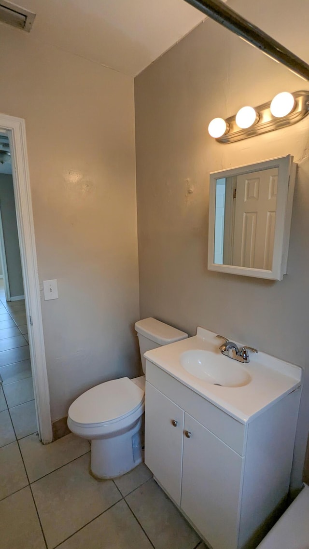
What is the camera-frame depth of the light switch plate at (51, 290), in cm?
168.2
